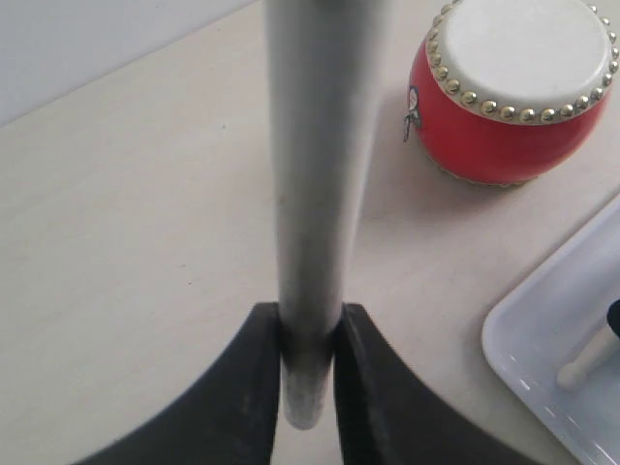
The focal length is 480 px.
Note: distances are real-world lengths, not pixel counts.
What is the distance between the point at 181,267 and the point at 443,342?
0.209m

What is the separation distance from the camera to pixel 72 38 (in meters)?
0.438

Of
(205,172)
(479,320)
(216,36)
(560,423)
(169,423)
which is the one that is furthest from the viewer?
(216,36)

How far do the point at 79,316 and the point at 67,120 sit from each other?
19.8cm

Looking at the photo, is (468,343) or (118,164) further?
(118,164)

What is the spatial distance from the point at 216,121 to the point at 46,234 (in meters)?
0.177

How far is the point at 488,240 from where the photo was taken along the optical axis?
370mm

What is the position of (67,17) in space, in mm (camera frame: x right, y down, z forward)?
(-211, -169, 421)

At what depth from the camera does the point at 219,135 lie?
439mm

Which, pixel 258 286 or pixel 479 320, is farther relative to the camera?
pixel 258 286

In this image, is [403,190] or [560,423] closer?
[560,423]

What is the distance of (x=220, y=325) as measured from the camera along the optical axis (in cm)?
36.4

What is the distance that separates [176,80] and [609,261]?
0.405 m

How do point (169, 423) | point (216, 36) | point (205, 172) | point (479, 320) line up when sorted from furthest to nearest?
point (216, 36), point (205, 172), point (479, 320), point (169, 423)

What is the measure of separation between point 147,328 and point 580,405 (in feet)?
1.013

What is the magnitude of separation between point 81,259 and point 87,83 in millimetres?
190

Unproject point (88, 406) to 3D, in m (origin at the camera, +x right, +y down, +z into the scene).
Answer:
(-0.159, 0.142, 0.349)

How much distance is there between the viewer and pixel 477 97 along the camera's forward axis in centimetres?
30.8

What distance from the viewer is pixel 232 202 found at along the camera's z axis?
0.408m

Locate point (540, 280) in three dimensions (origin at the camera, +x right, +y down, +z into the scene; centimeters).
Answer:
(16.9, 5.1, 35.1)

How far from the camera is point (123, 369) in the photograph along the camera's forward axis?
357mm

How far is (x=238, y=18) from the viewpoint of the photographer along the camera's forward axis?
50.0 cm

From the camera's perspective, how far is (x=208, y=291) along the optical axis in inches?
14.82
